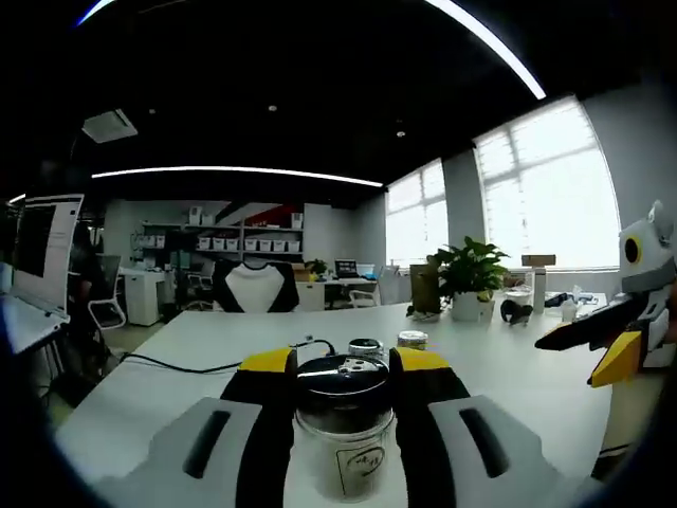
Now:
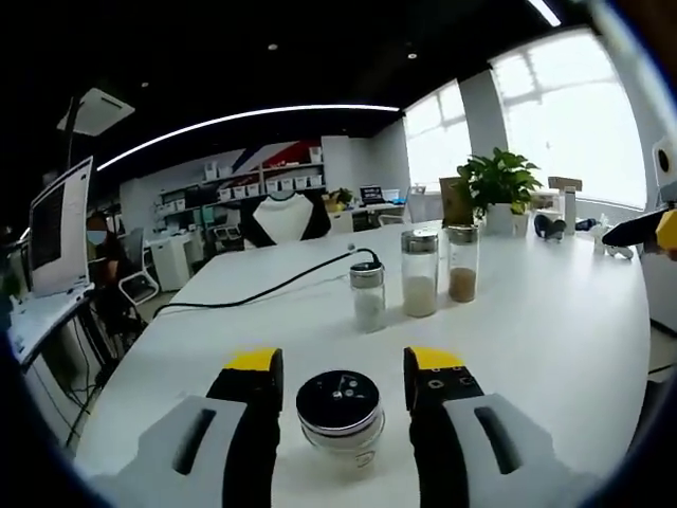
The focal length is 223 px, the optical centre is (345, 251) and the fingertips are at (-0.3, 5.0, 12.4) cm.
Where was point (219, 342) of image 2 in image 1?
[180, 404]
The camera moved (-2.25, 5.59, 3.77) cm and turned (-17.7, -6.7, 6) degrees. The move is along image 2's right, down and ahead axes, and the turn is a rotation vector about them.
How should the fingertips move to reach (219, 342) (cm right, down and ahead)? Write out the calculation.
Match in image 1: (180, 404)
Lens distortion: too large to triangulate
Estimated depth: about 27.7 cm
Right of the camera: about -19.0 cm
Down from the camera: about 13.7 cm
Offset = (right, down, depth) - fingertips = (-19.0, 13.7, 27.7) - (-0.3, 5.0, 12.4) = (-18.7, 8.7, 15.3) cm
Between the fingers? no
